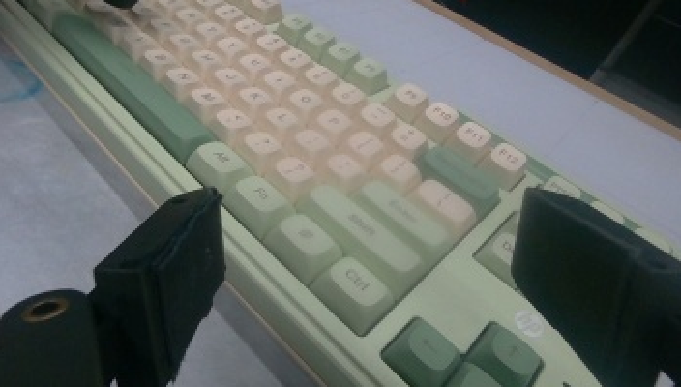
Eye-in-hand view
### What is the true 3D distance from the point at x=426, y=267 to the point at x=680, y=47? Tell me briefly.
Roughly 1553 millimetres.

### For this image, determine the depth of the point at x=28, y=140. Tell me briefly.
Roughly 181 millimetres from the viewpoint.

### Find the depth of the point at x=401, y=12. Answer in a sentence.
It's 420 millimetres away.

### Verify: the point at x=221, y=271 has smaller depth from the camera than the point at x=680, y=47.
yes

### The point at x=151, y=300 is how far from the camera? Tell me briefly.
Looks like 64 millimetres.

